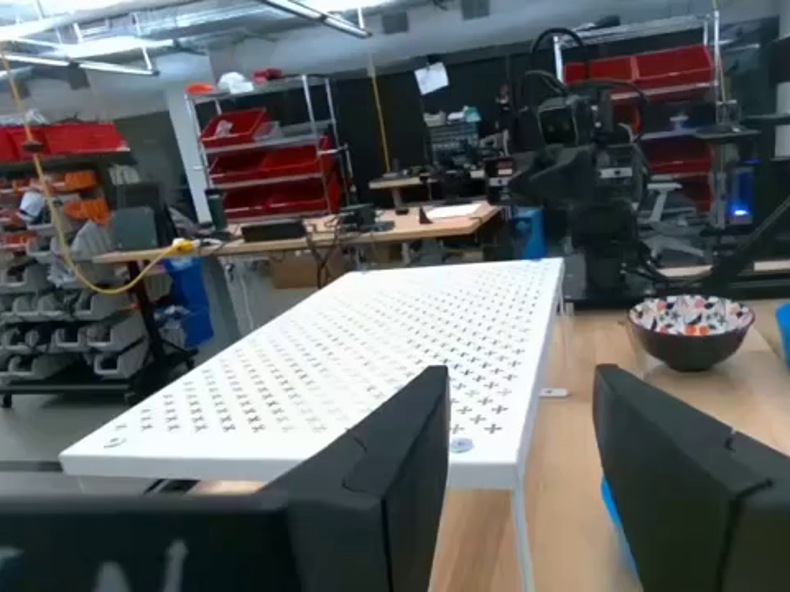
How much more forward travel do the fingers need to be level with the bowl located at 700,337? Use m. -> 0.357
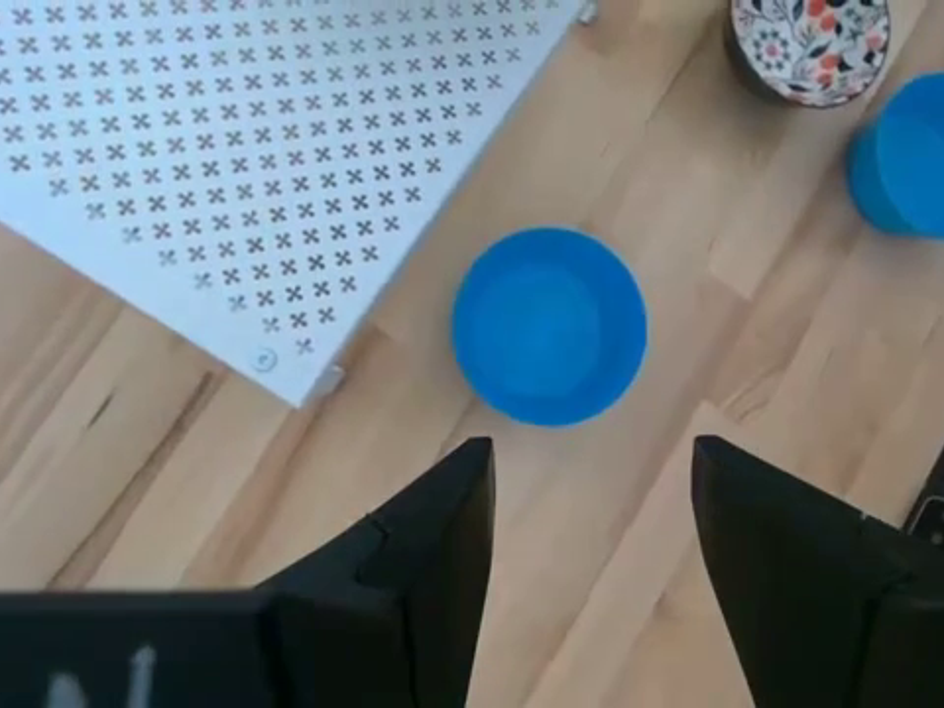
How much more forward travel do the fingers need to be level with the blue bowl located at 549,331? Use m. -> 0.312
